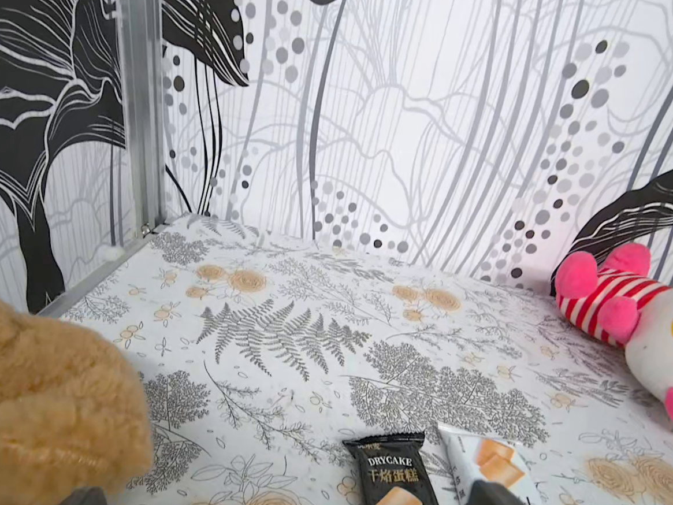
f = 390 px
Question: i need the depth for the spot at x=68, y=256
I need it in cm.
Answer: 39.3 cm

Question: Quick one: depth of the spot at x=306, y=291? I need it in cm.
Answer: 40.5 cm

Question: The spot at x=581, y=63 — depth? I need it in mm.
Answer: 436 mm

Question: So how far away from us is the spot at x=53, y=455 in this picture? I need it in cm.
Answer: 11.7 cm

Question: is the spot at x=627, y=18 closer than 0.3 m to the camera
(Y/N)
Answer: N

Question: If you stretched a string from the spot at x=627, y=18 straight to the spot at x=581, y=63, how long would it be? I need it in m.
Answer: 0.044 m

